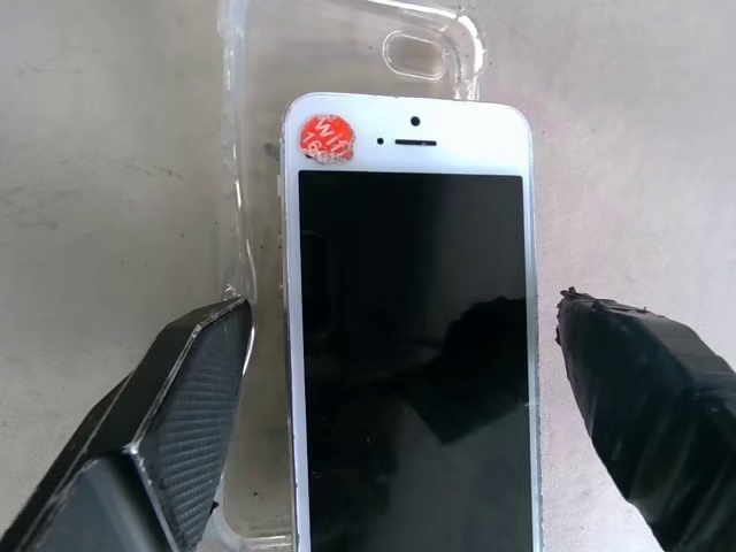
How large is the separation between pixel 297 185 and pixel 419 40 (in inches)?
2.16

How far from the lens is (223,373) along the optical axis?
0.08m

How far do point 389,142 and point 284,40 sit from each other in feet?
0.12

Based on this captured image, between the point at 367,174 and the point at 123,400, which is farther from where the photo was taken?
the point at 367,174

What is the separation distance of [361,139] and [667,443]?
76mm

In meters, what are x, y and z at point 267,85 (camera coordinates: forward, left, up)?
(0.105, 0.022, 0.044)

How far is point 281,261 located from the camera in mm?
105

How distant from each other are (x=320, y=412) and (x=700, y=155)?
0.418 ft

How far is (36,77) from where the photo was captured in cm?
9.6

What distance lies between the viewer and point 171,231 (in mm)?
100

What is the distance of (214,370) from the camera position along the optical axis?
79mm

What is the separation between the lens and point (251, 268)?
103 millimetres

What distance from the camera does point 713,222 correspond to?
12.9 cm

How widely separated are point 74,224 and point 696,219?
160mm

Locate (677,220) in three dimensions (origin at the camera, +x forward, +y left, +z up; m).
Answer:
(0.127, -0.089, 0.015)

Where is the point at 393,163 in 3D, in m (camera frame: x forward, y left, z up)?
(0.099, -0.007, 0.024)

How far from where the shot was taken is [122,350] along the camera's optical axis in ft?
0.32

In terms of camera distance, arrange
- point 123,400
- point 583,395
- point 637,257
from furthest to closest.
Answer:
point 637,257, point 583,395, point 123,400

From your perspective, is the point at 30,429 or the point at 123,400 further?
the point at 30,429

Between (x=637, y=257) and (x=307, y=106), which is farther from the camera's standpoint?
(x=637, y=257)

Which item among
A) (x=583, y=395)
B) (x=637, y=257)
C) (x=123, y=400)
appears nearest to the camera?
(x=123, y=400)

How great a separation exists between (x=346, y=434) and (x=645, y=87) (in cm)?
12.2

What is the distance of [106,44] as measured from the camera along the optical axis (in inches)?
3.88
